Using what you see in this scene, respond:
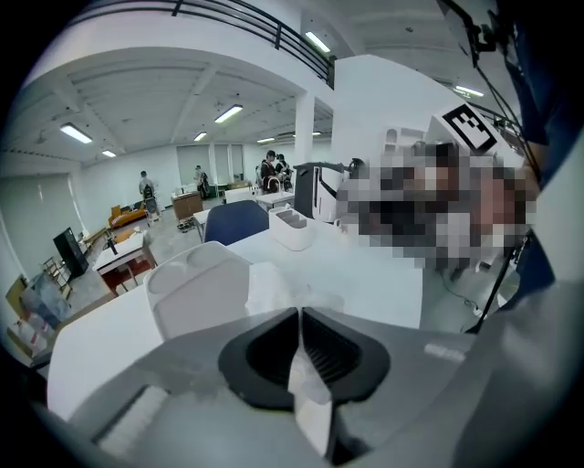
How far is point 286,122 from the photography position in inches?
137.33

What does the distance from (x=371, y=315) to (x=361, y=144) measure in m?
2.950

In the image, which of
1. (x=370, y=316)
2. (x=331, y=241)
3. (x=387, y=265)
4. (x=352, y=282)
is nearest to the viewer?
(x=370, y=316)

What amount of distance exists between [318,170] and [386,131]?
62.26 inches

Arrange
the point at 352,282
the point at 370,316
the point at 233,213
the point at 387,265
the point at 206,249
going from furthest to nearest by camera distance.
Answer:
the point at 233,213, the point at 387,265, the point at 352,282, the point at 206,249, the point at 370,316

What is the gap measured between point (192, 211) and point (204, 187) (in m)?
1.926

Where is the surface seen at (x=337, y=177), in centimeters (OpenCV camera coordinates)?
(56.6, -83.5, 176.4)

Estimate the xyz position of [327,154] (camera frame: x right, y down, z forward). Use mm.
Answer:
(1128, -3034, 4493)

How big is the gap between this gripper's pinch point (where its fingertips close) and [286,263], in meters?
0.298

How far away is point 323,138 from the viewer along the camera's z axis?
4.282m

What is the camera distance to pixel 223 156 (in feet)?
15.503

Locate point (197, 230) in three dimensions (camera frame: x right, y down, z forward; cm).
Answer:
(-223.5, -17.2, 273.4)

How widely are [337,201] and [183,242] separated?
2.923 m

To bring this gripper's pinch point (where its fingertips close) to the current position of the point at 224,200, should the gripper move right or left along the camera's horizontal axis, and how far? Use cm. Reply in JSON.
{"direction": "left", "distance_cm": 86.8}

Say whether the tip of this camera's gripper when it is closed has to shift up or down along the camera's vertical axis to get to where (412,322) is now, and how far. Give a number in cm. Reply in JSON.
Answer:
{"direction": "down", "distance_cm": 13.4}

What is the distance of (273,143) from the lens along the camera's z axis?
15.067 feet

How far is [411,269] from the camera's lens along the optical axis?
0.378 metres

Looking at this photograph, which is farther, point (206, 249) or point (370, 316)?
point (206, 249)

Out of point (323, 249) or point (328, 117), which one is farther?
point (328, 117)

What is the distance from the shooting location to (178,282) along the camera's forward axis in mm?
209

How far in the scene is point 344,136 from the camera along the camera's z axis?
2336mm

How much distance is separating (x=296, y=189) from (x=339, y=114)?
6.645ft

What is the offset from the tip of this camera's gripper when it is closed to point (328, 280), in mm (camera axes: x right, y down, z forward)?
(78, 57, 238)

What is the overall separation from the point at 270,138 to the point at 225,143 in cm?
185.9

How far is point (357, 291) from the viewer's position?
31.4cm

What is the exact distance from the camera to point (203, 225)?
4.464 ft

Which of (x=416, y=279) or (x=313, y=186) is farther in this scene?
(x=313, y=186)
